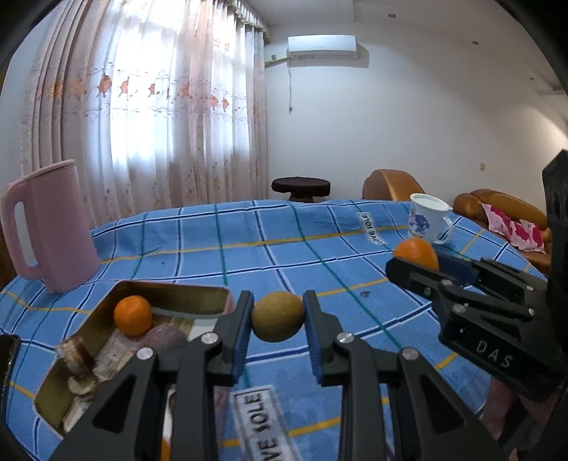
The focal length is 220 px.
1. By how much does the camera's distance to point x=113, y=152 exceed its distance to point x=266, y=357?
58.4 centimeters.
2. Point x=277, y=204 and point x=438, y=182: which one is nearer to the camera?
Point x=277, y=204.
3. How much larger is the depth of point x=324, y=95 than that of point x=254, y=346?
185.4 centimeters.
